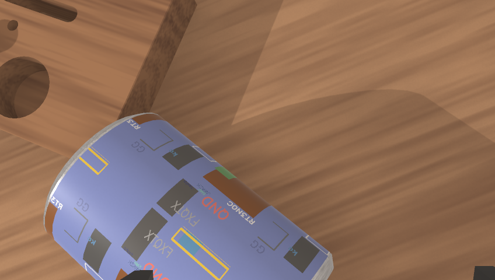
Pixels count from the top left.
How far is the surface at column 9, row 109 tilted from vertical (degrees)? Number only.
0
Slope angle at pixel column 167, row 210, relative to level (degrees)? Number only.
18
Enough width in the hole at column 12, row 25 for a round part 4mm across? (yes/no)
Yes
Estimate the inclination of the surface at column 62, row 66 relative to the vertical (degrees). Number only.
90
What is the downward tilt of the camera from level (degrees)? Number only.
75
